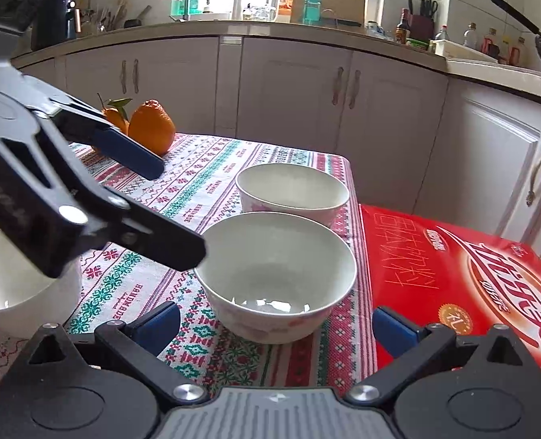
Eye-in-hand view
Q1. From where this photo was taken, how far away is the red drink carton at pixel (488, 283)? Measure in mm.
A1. 276 mm

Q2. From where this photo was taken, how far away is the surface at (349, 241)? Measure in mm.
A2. 309 mm

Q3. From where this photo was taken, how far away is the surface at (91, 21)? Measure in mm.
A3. 1182 mm

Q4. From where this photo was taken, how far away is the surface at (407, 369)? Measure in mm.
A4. 62 mm

